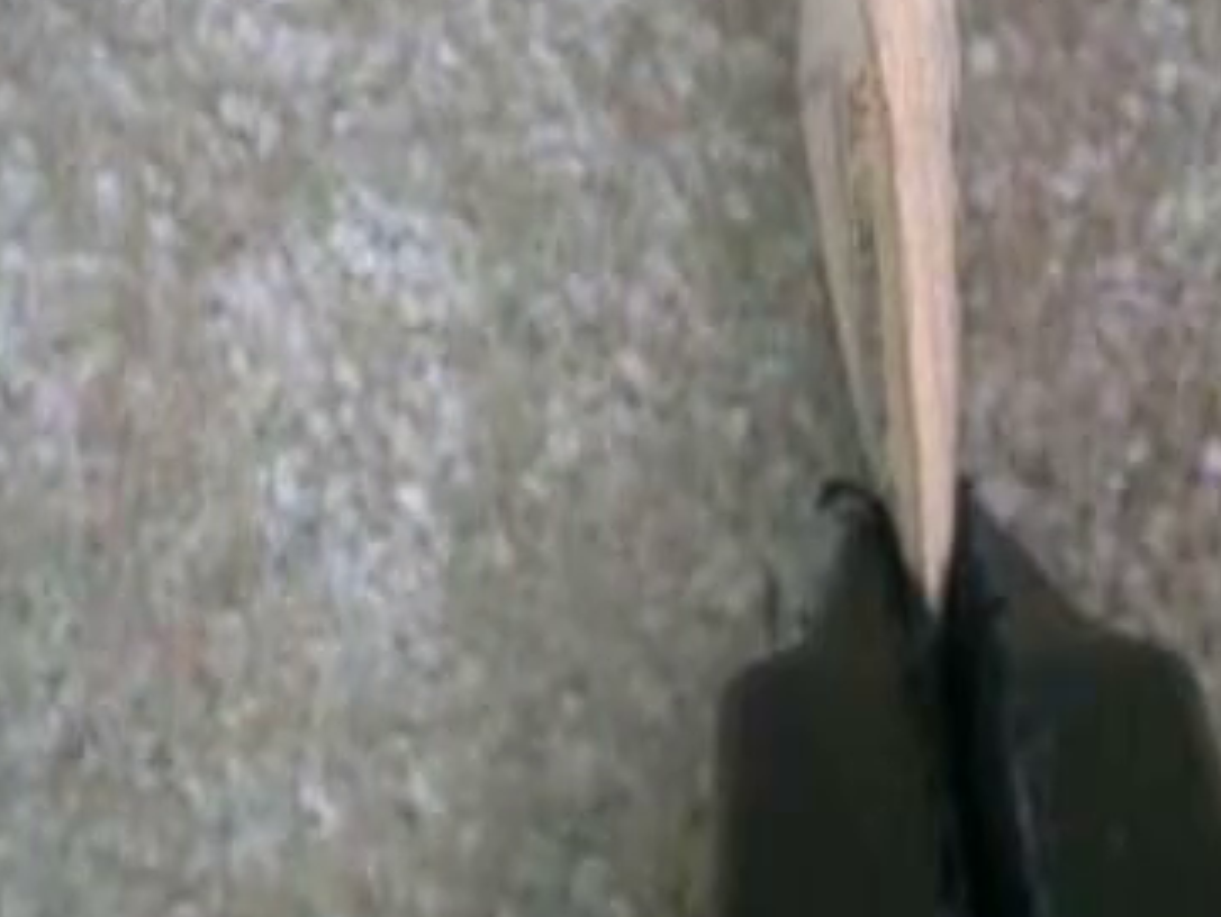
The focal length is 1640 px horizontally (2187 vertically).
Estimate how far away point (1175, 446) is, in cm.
12.2
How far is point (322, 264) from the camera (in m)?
0.14
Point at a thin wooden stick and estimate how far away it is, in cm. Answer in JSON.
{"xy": [878, 52], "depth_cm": 12.1}
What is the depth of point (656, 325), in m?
0.13
